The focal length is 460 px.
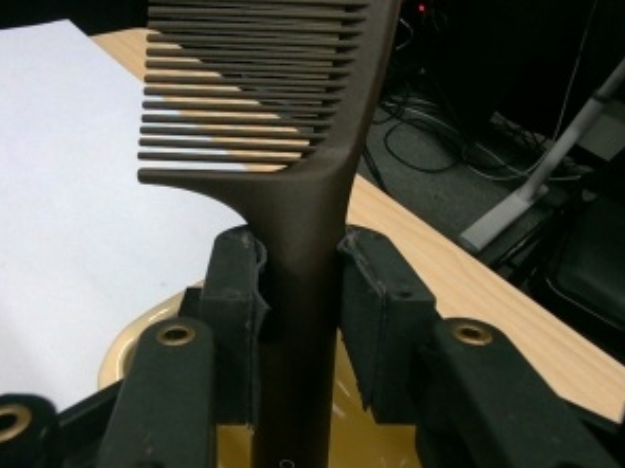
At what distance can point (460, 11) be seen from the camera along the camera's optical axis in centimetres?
156.2

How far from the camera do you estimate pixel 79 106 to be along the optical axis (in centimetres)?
34.1

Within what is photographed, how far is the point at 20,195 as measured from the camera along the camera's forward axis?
10.46 inches

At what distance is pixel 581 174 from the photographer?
162.8 cm

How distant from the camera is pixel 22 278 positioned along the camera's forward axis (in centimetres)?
22.8

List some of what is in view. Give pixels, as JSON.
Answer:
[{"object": "dark brown comb", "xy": [310, 183]}]

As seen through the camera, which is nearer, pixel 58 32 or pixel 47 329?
pixel 47 329

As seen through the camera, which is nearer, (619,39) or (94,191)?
(94,191)

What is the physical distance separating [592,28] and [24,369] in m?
1.646

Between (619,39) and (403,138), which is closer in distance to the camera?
(619,39)

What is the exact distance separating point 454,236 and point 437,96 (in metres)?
0.656

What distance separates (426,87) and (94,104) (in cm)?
173.5

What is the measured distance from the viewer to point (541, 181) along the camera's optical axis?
147.4 cm

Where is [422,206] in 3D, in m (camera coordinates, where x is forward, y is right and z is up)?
(1.458, 0.331, 0.084)

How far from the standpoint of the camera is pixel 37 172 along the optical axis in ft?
0.926

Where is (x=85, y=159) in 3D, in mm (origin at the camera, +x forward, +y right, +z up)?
(302, -157, 51)

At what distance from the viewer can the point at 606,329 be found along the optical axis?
0.706m

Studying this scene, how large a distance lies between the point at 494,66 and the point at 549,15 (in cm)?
18.2
